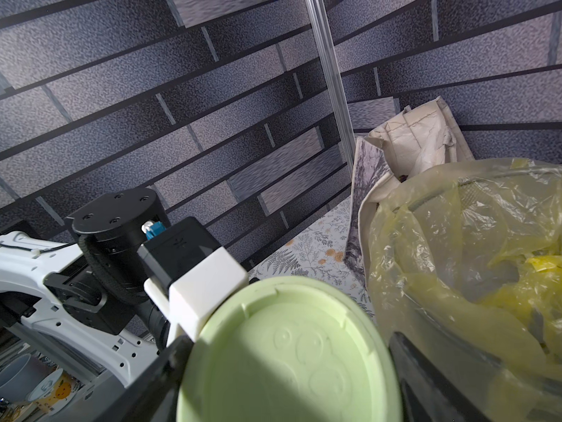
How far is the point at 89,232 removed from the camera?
0.543 feet

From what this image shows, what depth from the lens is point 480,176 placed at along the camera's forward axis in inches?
10.97

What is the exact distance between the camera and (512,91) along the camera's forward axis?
449 mm

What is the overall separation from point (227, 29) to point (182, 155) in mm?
323

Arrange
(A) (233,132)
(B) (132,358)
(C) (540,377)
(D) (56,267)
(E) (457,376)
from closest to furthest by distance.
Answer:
1. (C) (540,377)
2. (E) (457,376)
3. (D) (56,267)
4. (B) (132,358)
5. (A) (233,132)

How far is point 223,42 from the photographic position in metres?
0.619

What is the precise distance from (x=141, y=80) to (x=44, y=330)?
493mm

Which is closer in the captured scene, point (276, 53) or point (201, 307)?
point (201, 307)

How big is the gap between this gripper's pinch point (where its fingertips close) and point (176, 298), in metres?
0.053

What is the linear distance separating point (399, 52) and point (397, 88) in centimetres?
8.1

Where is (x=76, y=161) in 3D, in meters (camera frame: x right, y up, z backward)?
(-0.459, 0.103, -0.543)

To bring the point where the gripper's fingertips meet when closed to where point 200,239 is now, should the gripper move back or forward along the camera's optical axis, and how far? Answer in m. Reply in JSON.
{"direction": "forward", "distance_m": 0.026}

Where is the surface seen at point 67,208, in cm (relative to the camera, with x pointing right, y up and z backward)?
(-49.3, 0.5, -55.7)

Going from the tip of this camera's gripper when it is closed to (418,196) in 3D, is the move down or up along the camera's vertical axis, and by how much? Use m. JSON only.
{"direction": "up", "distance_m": 0.068}

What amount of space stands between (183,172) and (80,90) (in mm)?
254

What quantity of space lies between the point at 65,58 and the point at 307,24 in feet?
2.004

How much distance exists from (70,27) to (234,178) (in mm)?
446

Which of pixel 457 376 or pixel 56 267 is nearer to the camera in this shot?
pixel 457 376

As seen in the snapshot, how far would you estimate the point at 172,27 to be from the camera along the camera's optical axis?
0.562 metres

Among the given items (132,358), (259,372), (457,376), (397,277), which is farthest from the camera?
(132,358)

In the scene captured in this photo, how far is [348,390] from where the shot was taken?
7.3cm

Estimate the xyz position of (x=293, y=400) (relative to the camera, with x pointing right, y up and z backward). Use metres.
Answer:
(0.004, -0.057, -0.075)

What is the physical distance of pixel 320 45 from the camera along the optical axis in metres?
0.741

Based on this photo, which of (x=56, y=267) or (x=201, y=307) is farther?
(x=56, y=267)

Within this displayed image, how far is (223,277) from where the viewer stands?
4.20 inches

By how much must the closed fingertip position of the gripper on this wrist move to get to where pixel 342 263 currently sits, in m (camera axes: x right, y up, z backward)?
(0.165, -0.082, -0.541)

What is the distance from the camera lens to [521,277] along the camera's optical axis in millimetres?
256
